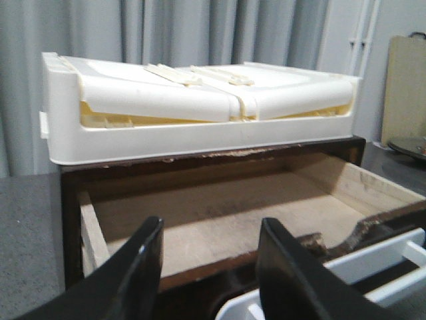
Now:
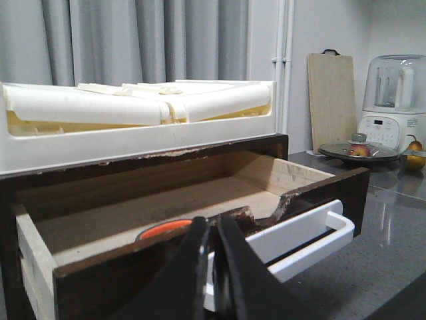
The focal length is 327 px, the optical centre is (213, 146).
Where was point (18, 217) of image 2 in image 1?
[82, 208]
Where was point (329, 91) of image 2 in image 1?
[410, 79]
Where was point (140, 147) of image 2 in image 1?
[205, 144]
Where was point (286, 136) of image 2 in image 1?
[364, 140]
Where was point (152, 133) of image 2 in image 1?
[218, 130]
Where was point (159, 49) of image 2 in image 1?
[228, 23]
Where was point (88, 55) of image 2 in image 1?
[158, 26]
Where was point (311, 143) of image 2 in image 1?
[380, 133]
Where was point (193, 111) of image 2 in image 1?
[264, 108]
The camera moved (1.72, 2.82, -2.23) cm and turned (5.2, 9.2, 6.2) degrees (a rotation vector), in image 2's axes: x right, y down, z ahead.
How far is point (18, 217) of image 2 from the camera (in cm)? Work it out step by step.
Match in image 1: (82, 208)
Lens distortion: small
Without the rotation = (82, 208) rotated by (-5.2, -9.2, -6.2) degrees = (22, 264)
Parallax in y = 264 − 217 = 47 px
Pixels from centre = 264 − 146 = 118 px
Depth = (focal length × move down − pixels from centre × move ahead) ÷ parallax = (327 × 2.82 − 118 × (-2.23)) ÷ 47 = (922.14 − (-263.14)) ÷ 47 = 1185.28 ÷ 47 = 25.2 cm
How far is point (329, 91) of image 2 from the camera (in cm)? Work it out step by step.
Match in image 1: (410, 79)
Lens distortion: small
Without the rotation = (410, 79) rotated by (-5.2, -9.2, -6.2) degrees = (336, 97)
Parallax in x = 336 − 329 = 7 px, too small to triangulate
Depth ≈ 133.3 cm
